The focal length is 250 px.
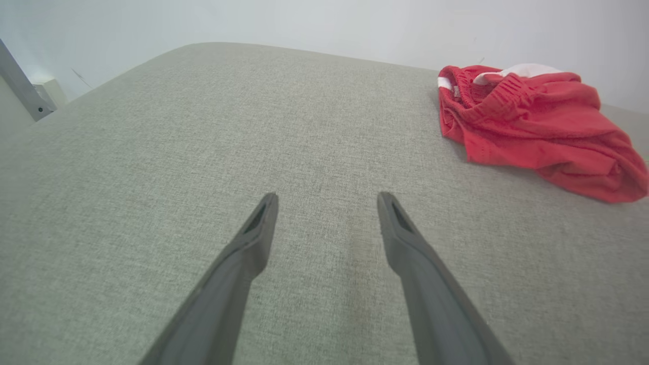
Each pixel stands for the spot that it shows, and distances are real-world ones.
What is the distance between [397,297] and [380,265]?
2.0 cm

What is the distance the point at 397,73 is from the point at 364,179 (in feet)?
0.738

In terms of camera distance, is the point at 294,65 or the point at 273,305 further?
the point at 294,65

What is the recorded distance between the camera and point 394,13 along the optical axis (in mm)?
482

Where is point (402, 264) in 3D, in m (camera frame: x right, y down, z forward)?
(0.026, 0.023, 0.081)

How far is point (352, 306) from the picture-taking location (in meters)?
0.136

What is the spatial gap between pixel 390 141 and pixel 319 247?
11.8cm

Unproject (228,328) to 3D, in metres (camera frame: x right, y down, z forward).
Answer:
(-0.026, 0.036, 0.065)

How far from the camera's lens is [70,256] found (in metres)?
0.141

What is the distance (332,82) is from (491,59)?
438 millimetres

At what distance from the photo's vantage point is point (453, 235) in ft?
0.530

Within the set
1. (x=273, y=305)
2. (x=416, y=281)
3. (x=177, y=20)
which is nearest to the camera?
(x=416, y=281)

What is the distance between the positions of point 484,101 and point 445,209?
0.090m

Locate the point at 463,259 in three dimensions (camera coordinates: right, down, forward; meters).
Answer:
(0.087, 0.041, 0.153)

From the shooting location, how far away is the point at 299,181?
183 millimetres

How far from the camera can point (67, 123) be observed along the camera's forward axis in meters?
0.221

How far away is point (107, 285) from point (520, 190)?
28.9 centimetres

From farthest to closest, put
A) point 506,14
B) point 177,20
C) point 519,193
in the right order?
point 177,20, point 506,14, point 519,193

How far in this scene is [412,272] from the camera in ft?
0.244

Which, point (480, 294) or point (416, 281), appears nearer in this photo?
point (416, 281)

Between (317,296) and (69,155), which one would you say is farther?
(69,155)

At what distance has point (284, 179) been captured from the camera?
18.3cm

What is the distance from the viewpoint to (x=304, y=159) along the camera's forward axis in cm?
19.6
